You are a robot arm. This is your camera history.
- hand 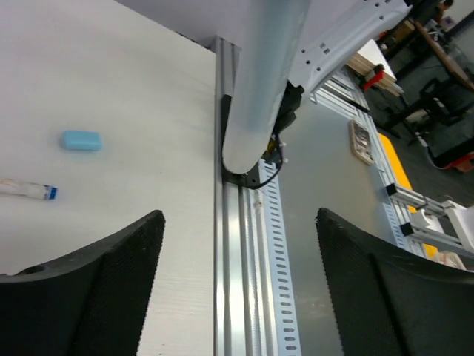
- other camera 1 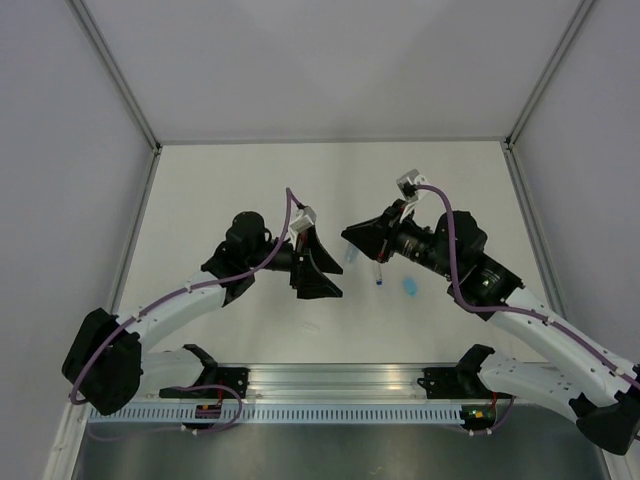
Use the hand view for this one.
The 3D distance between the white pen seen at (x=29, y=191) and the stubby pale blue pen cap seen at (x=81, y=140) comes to 8 cm.
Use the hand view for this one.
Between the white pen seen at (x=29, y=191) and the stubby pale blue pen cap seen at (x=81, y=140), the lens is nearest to the white pen.
